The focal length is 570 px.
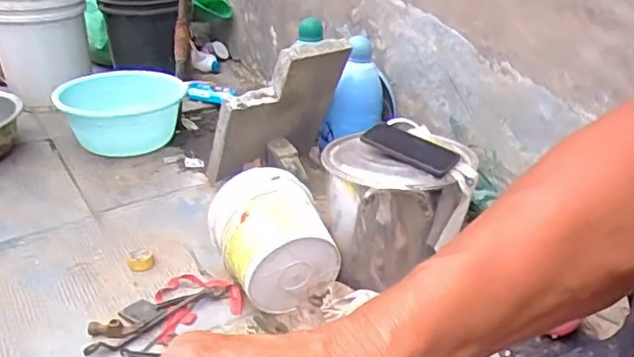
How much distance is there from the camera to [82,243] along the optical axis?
1150mm

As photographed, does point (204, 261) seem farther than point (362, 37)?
No

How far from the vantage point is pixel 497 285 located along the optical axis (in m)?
0.254

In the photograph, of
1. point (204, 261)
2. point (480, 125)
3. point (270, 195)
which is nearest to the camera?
point (270, 195)

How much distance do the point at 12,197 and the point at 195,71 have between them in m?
0.880

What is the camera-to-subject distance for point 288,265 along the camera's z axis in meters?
0.971

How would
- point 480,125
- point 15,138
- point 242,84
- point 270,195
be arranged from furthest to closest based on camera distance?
point 242,84, point 15,138, point 480,125, point 270,195

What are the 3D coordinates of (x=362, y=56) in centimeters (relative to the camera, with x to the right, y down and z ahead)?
(11.5, -30.4, 142.2)

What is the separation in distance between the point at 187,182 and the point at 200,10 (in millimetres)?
724

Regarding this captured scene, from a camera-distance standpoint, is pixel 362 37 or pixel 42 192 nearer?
pixel 42 192

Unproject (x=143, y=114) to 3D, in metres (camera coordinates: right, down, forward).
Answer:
(-0.416, -0.153, 1.368)

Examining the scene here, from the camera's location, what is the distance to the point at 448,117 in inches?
54.21

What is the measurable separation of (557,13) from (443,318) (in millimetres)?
941

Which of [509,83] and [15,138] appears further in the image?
[15,138]

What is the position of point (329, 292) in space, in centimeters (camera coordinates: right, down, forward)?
(2.1, 19.4, 97.1)

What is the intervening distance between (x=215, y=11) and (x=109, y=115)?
784 mm

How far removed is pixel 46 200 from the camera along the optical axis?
1.271m

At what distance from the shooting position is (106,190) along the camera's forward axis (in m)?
1.313

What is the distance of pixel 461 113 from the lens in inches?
52.79

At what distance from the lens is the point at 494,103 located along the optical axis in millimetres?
1220

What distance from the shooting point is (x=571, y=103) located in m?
1.096

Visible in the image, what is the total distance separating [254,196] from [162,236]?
0.314m

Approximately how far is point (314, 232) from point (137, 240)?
0.429 meters
